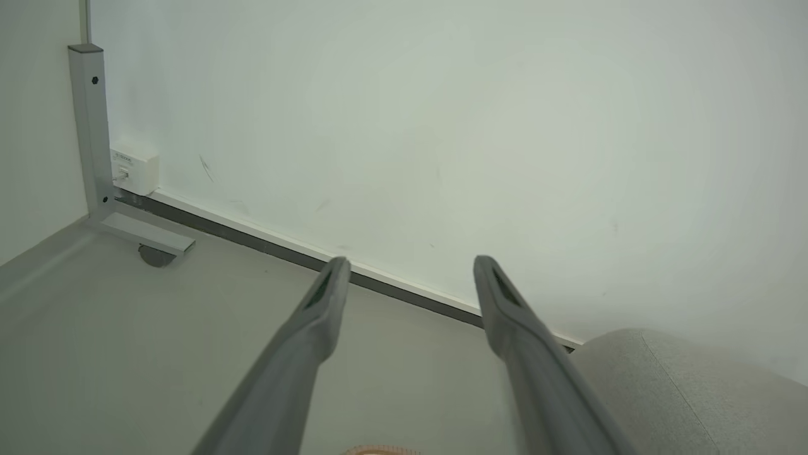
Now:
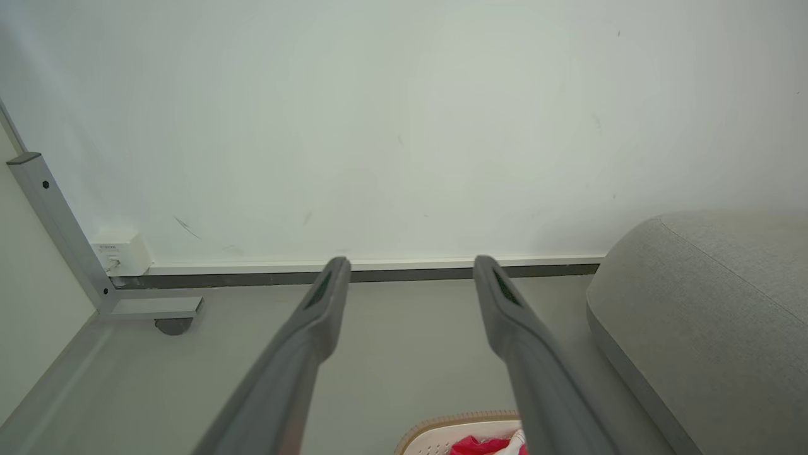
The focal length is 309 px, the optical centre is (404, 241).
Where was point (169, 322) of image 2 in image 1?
[152, 252]
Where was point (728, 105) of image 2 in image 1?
[734, 252]
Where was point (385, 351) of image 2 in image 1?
[347, 358]
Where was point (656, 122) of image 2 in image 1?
[667, 243]
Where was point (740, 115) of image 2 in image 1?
[742, 265]
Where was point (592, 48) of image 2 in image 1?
[637, 158]
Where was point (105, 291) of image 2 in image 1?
[104, 198]
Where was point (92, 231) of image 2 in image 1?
[115, 137]
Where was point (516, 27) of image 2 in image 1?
[580, 113]
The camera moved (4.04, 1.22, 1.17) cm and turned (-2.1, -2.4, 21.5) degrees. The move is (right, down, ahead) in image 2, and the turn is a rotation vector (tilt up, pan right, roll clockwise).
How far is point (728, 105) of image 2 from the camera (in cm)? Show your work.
Same point in image 1: (734, 252)
Lens distortion: too large to triangulate
Depth by eye ≈ 67.6 cm
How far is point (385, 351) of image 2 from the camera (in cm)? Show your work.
Same point in image 1: (347, 358)
Lens distortion: small
Corrected for the turn = (347, 358) rotated by (2.1, 2.4, -21.5) degrees = (404, 355)
Parallax in x = 404 - 385 = 19 px
Pixels from centre = 404 - 404 = 0 px
Depth = (focal length * move right - pixels from centre * move ahead) / parallax = (309 * 4.04 - 0 * 1.17) / 19 = (1248.36 - 0) / 19 = 1248.36 / 19 = 65.7 cm
